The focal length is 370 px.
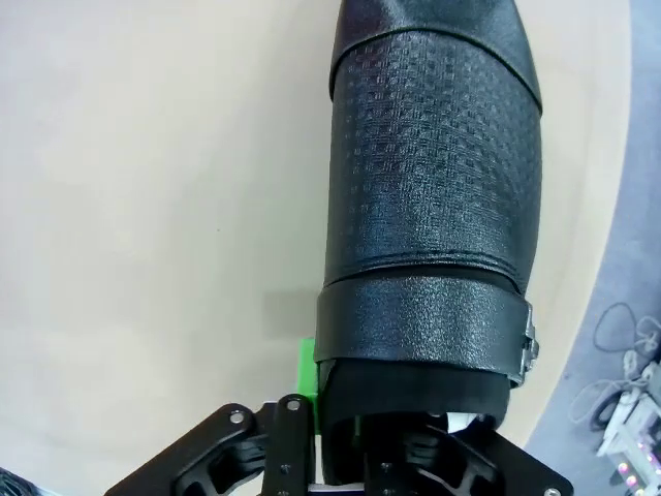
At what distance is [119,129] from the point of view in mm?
154

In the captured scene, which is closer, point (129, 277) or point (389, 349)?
point (389, 349)

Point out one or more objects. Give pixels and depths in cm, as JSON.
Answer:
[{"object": "black textured shoe", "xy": [434, 196], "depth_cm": 8.9}]

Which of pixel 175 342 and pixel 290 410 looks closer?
pixel 290 410

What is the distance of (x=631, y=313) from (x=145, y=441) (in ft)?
5.685

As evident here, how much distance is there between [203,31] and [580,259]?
0.229 m

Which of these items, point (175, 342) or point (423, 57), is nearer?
point (423, 57)

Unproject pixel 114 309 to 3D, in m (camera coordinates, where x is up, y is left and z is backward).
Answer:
(-0.030, 0.124, -0.188)

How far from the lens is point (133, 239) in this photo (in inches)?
6.83

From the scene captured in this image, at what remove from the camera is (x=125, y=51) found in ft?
0.460

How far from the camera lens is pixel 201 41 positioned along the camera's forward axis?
14.2 cm

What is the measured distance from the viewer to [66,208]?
167 mm

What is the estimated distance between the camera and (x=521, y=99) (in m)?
0.091

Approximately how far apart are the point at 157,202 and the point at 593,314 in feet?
5.080

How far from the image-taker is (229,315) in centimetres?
18.9

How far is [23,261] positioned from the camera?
17.7 cm

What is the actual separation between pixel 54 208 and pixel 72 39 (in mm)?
92

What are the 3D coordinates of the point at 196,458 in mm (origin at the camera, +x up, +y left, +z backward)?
(-49, 33, -79)
